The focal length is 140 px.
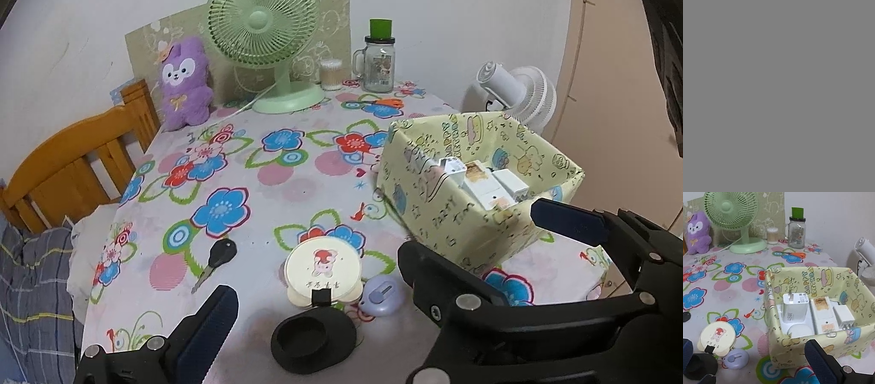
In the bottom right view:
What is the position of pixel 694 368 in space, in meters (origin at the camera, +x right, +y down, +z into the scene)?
(-0.134, 0.134, 0.160)

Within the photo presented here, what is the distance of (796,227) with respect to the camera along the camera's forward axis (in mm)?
541

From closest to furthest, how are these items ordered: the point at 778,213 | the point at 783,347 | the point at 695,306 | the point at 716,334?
the point at 783,347
the point at 716,334
the point at 695,306
the point at 778,213

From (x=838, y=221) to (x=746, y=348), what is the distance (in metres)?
0.783

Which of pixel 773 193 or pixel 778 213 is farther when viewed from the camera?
pixel 778 213

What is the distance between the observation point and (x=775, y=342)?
0.140 meters

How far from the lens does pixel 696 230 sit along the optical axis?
0.507 metres

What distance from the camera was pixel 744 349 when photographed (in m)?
0.220

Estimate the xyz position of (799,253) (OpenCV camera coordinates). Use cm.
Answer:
(8.9, -14.5, 55.5)

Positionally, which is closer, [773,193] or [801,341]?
[801,341]

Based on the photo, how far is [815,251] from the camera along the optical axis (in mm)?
585

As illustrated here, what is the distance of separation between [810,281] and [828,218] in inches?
22.67

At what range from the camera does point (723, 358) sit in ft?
0.654

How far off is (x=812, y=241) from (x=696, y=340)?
699 mm

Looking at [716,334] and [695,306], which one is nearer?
[716,334]

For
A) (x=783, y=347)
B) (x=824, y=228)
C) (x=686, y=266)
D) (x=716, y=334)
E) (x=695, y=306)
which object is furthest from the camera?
(x=824, y=228)

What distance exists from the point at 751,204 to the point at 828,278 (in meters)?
0.347

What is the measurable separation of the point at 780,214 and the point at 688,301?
0.578 meters

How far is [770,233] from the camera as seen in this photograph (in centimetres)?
60.4

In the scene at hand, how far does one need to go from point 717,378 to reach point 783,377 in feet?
0.359

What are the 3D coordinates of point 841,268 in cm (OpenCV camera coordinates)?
(14.0, -4.4, 27.5)

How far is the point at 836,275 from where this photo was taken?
278mm

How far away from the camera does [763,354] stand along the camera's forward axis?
0.216m
